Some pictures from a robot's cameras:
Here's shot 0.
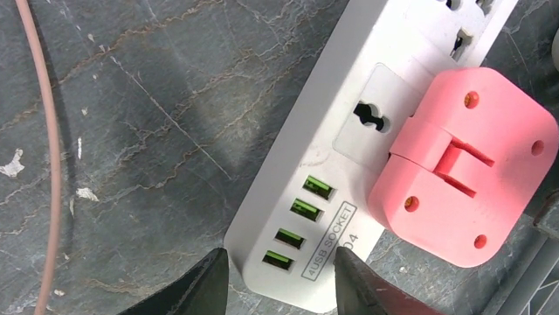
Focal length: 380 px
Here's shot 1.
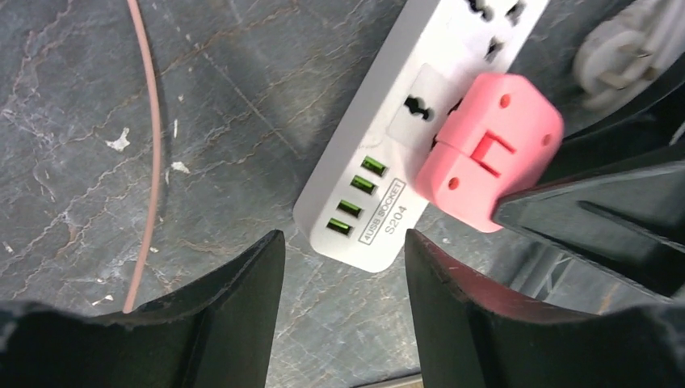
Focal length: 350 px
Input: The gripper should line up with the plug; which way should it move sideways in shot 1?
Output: right
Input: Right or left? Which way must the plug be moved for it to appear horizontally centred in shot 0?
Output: left
